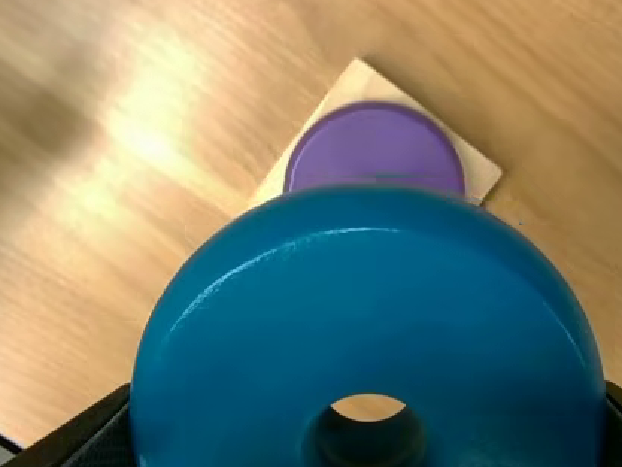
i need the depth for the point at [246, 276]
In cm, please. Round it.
7 centimeters
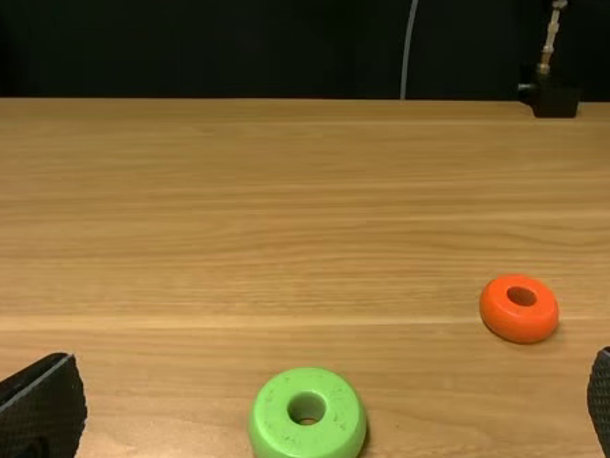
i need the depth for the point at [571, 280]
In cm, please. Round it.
34 centimeters
